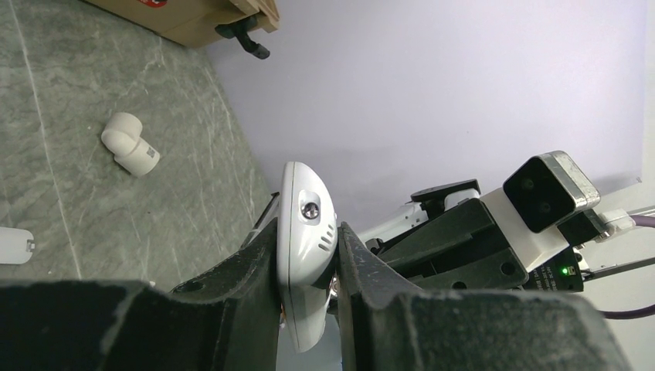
If you stretched a string from pixel [253, 45] straight to pixel [578, 43], how long would it be?
[a] 64.9cm [b] 130.6cm
a
How far is pixel [303, 325] from where the picture was taken?
[a] 6.0cm [b] 12.2cm
b
Please identify which of pixel [253, 45] and pixel [405, 52] is nearest the camera.
[a] pixel [253, 45] [b] pixel [405, 52]
a
Quick one: depth of pixel [453, 24]?
[a] 65.3cm [b] 19.8cm [c] 35.9cm
a
Let me know the depth of pixel [324, 213].
[a] 107.3cm [b] 50.4cm [c] 11.1cm [d] 23.7cm
c
distance from camera to pixel [593, 31]?
[a] 66.1cm [b] 107.1cm
a
distance from camera to pixel [578, 43]?
[a] 195.2cm [b] 114.4cm [c] 67.1cm
c
